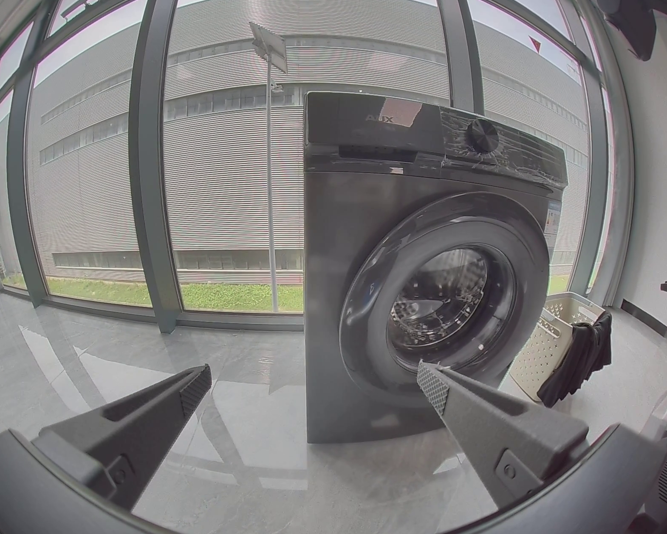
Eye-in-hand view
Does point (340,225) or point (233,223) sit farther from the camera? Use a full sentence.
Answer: Of point (340,225) and point (233,223), the one with the larger depth is point (233,223).
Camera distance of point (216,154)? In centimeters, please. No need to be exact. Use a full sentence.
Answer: By my estimate, point (216,154) is 83 cm from the camera.
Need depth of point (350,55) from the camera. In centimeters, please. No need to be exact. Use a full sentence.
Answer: In camera coordinates, point (350,55) has a depth of 73 cm.
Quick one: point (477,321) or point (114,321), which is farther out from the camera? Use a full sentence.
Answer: Between point (477,321) and point (114,321), the one that lies farther from the camera is point (114,321).
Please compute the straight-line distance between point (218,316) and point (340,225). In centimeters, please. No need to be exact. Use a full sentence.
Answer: The direct distance between point (218,316) and point (340,225) works out to 102 cm.
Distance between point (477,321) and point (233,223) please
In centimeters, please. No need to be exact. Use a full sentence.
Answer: Point (233,223) lies at a distance from point (477,321) of about 100 cm.
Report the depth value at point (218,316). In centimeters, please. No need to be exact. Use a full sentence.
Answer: In camera coordinates, point (218,316) has a depth of 107 cm.
